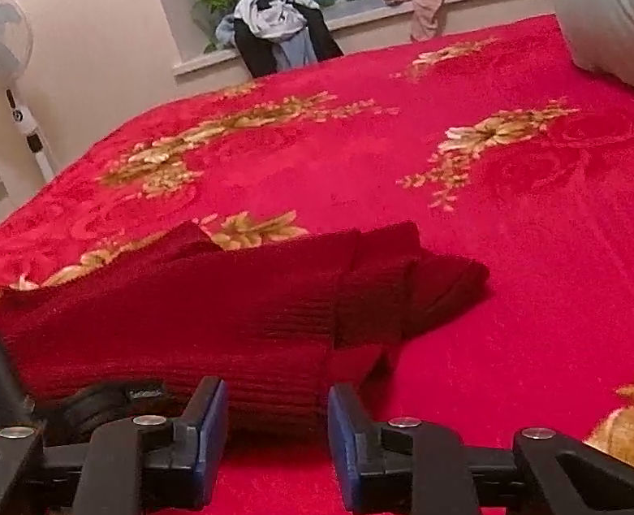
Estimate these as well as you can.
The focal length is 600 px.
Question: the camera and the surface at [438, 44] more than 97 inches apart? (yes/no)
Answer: no

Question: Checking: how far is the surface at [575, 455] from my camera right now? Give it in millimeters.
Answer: 84 millimeters

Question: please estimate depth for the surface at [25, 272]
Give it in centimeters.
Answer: 79.4 centimeters

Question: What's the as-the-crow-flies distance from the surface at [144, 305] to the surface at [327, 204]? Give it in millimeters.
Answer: 310 millimeters

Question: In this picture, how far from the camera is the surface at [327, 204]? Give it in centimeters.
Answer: 71.2 centimeters

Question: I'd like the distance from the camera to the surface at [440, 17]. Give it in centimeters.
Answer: 188.7 centimeters

